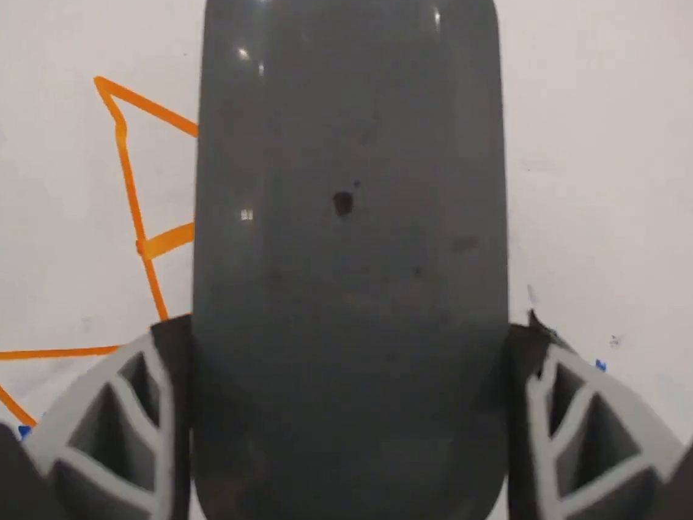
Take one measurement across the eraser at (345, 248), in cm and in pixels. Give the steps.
Actual span ≈ 5.8 cm
Endpoints: (194, 248), (507, 248)
Apparent span = 507 − 194 = 313 px
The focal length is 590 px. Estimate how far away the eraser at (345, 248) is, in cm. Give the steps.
Distance = focal length × actual span / apparent span = 590 × 5.8 / 313 = 10.9 cm
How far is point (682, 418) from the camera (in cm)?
18.1
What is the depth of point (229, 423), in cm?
10.6
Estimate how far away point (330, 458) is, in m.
0.106
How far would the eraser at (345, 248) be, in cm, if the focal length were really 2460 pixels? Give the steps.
Distance = focal length × actual span / apparent span = 2460 × 5.8 / 313 = 45.6 cm
